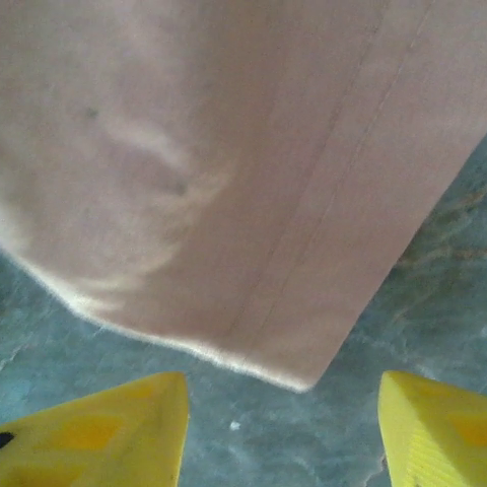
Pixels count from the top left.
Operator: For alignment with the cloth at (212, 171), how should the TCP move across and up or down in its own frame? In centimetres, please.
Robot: Left 1.5 centimetres, then up 4.9 centimetres.
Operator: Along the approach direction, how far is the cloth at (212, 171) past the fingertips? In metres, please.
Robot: 0.014 metres.
